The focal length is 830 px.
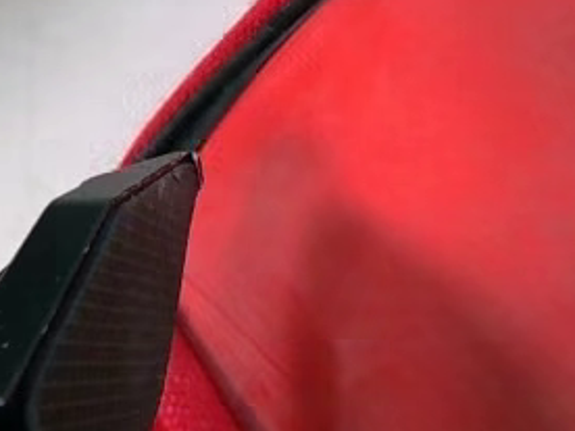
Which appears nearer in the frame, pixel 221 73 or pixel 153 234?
pixel 153 234

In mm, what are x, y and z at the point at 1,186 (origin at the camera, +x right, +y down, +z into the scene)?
(-54, -6, 164)

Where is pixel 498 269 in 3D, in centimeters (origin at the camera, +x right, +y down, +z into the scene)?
(2.7, 0.7, 10.4)

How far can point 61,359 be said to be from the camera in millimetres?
67

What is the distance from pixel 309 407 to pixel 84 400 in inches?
1.59

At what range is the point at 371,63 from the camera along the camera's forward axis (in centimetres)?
12.2

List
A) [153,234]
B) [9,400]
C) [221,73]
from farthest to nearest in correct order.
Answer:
[221,73] → [153,234] → [9,400]

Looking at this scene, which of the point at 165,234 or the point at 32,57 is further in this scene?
the point at 32,57

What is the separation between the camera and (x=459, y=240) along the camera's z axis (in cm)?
10.8

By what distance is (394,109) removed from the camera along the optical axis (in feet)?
0.386

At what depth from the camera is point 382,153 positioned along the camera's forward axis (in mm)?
116

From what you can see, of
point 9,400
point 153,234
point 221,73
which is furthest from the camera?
point 221,73

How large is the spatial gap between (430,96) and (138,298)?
0.054 meters

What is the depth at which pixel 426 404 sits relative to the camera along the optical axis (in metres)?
0.101

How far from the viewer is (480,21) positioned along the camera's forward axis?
0.388ft

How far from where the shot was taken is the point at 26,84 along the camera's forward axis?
17.2cm

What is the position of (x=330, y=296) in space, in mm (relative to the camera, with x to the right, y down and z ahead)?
(6, 10, 110)

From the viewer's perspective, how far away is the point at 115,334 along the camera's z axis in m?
0.077

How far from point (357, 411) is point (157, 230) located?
3.4cm

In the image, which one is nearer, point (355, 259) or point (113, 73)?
point (355, 259)

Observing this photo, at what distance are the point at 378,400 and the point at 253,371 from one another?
17 mm
